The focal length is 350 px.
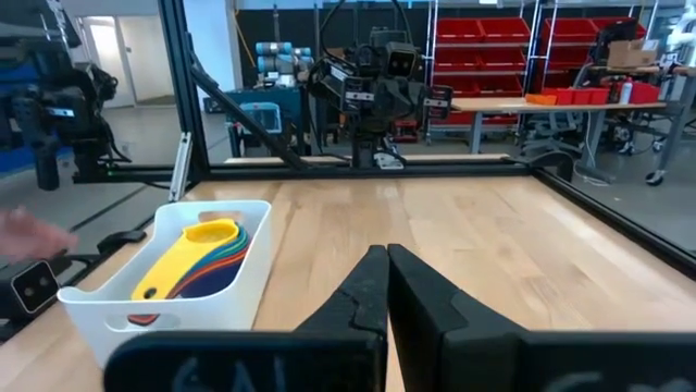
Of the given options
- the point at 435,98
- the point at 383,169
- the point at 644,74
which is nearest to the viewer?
the point at 435,98

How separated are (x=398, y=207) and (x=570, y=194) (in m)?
0.280

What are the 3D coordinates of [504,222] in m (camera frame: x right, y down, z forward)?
(0.213, 0.036, 0.479)

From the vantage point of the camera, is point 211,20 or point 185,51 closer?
point 185,51

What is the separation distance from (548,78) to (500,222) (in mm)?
3360

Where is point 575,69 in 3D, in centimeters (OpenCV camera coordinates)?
(202.6, -113.5, 309.9)

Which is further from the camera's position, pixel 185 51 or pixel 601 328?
pixel 185 51

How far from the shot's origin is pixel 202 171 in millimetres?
647

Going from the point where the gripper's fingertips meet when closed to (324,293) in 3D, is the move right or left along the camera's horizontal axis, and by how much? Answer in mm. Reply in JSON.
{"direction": "left", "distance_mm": 34}

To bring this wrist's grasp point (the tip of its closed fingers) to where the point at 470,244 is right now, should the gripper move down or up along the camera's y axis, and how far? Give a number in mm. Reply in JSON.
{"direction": "down", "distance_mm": 40}

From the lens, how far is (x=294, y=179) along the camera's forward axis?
2.061 ft

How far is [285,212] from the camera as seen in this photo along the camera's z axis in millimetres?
500

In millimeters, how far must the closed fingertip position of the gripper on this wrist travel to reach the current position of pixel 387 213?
397

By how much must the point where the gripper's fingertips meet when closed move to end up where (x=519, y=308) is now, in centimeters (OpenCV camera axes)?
(14.8, 8.6, 21.6)

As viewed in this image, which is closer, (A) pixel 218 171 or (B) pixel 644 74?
(A) pixel 218 171

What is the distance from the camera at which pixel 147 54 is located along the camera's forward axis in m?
3.295

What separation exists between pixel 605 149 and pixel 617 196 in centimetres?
112.9

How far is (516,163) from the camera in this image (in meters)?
0.679

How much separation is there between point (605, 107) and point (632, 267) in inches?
115.15

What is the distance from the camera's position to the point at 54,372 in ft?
0.855

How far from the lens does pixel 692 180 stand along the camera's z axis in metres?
2.603

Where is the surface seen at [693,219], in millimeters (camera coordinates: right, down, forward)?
(2050, 136, 2069)

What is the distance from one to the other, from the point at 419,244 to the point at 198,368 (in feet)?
1.333

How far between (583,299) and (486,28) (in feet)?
11.221

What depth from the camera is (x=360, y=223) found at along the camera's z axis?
0.475 m

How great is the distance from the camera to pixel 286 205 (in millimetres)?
527

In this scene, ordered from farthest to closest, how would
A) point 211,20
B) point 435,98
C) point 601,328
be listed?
point 211,20 → point 435,98 → point 601,328
